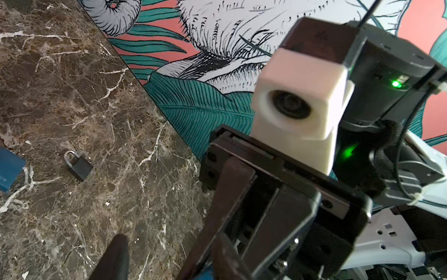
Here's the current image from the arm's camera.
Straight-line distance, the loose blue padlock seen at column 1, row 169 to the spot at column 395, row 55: 40.8 cm.
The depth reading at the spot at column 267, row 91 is 12.2 cm.
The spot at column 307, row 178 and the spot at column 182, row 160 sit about 51.1 cm from each other.
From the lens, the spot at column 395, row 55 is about 18.7 cm away.
